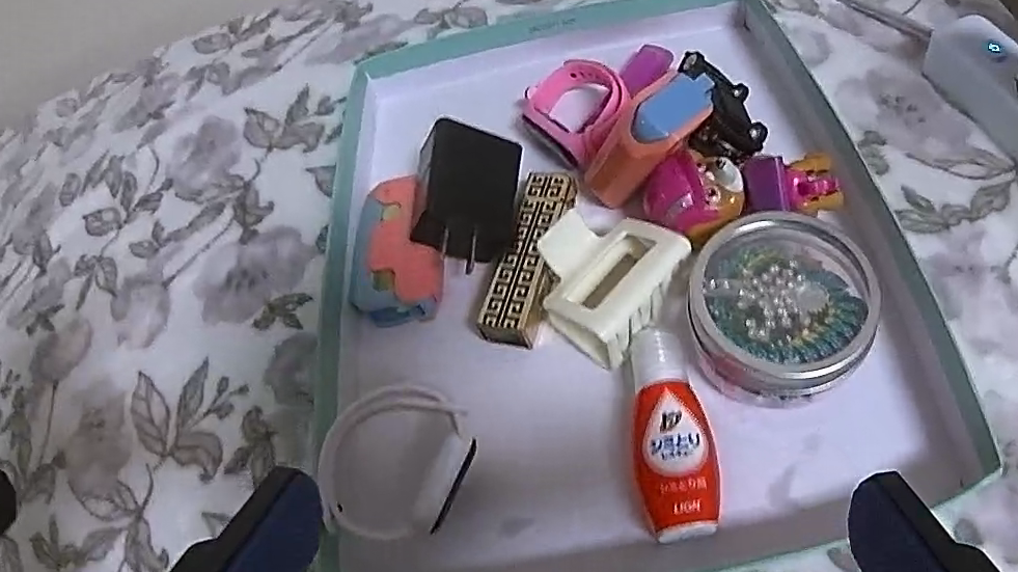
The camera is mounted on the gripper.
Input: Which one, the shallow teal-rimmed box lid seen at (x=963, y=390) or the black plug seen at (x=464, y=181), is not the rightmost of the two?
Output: the black plug
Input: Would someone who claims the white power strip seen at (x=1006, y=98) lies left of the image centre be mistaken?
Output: yes
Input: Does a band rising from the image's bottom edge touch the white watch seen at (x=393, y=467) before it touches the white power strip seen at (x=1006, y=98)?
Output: yes
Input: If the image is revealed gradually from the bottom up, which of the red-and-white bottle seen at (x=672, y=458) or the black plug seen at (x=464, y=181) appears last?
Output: the black plug
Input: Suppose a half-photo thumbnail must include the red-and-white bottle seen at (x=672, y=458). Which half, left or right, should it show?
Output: right
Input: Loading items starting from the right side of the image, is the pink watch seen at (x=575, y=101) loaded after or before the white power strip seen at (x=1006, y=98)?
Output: after
